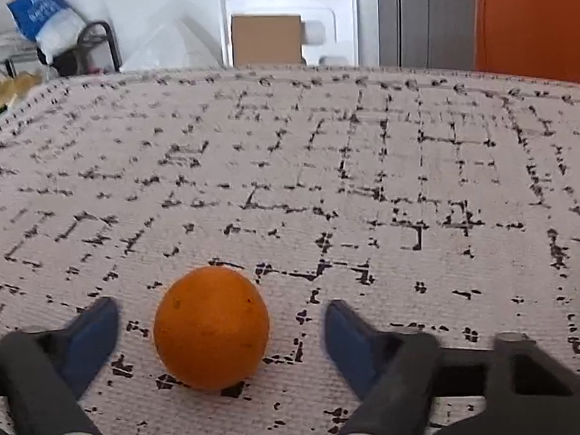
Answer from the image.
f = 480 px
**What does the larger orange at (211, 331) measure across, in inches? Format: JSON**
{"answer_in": 1.6}

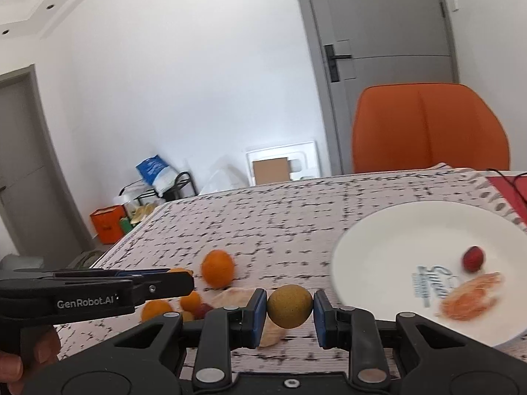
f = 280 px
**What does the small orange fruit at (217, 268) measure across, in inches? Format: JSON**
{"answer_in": 1.6}

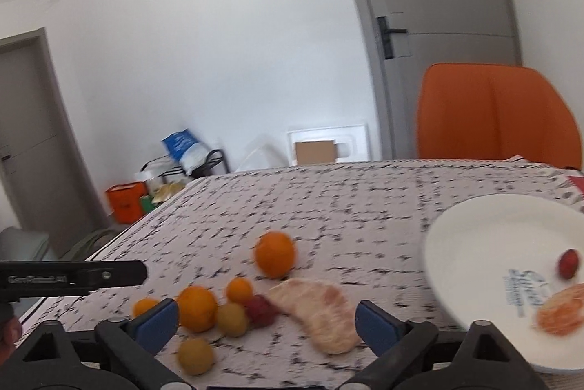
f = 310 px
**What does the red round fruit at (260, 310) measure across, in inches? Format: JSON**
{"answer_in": 1.0}

